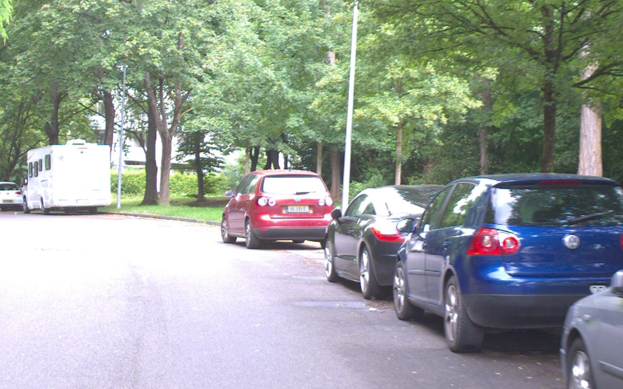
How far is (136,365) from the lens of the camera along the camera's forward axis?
11007 mm

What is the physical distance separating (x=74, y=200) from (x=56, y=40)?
6769 millimetres

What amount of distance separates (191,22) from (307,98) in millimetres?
12979

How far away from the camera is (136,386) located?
32.8 ft

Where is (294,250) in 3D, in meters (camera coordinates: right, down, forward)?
(-0.33, 1.06, 26.79)

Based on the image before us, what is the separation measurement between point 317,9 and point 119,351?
27340mm

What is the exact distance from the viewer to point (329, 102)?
108ft

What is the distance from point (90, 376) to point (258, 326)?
11.5ft

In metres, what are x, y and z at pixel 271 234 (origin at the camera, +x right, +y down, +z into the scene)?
(-0.78, 0.77, 26.96)

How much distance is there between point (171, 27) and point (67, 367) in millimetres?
40304

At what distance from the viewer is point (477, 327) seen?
37.5 feet

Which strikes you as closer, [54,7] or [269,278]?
[269,278]

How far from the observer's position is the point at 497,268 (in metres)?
11.3

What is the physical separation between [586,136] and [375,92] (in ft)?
34.1

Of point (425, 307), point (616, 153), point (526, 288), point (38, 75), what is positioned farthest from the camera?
point (38, 75)

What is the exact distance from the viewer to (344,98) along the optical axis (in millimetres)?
32961

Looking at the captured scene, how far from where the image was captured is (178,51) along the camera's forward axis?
5241 centimetres

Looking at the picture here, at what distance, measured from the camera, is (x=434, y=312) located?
43.4 ft

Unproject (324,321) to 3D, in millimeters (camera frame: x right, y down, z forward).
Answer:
(137, 1294, 14300)

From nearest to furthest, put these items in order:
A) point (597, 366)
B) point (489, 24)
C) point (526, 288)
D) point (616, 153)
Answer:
point (597, 366) → point (526, 288) → point (489, 24) → point (616, 153)

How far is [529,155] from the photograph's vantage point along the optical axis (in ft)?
151

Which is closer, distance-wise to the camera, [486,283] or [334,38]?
[486,283]

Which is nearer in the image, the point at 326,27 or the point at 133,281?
the point at 133,281
